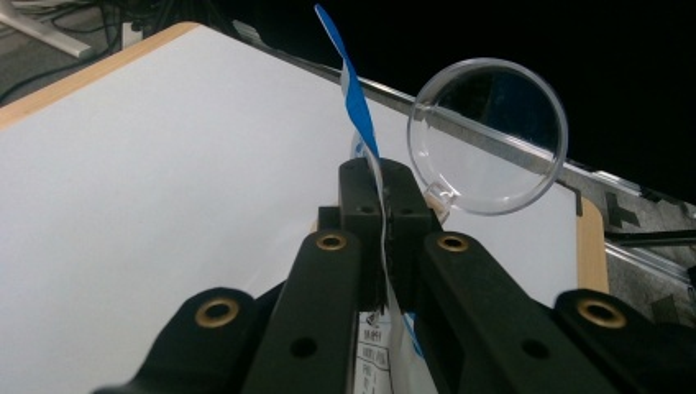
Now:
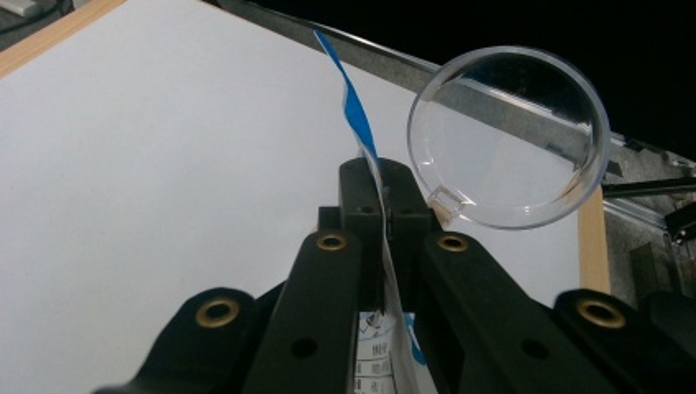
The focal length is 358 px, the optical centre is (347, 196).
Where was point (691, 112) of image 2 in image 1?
out of view
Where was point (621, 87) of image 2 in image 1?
[631, 137]
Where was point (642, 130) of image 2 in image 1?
[653, 181]
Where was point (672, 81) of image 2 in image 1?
[682, 132]
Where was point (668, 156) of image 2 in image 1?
[688, 208]
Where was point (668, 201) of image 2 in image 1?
[690, 253]
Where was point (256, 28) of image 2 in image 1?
[283, 62]
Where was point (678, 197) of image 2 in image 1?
out of view
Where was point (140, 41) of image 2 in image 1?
[182, 69]
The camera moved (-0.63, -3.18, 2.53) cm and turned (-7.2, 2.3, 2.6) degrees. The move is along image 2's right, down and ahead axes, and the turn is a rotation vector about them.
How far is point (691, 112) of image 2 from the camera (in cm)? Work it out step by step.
Same point in image 1: out of view, so can't triangulate
Depth by eye ≈ 113.5 cm
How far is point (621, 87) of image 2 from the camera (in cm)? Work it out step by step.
Same point in image 1: (631, 137)
Lens distortion: small
Corrected for the turn = (631, 137) rotated by (7.2, -2.3, -2.6) degrees = (613, 79)
Disparity in x = 613 - 621 = -8 px, too small to triangulate
Depth by eye ≈ 111.8 cm
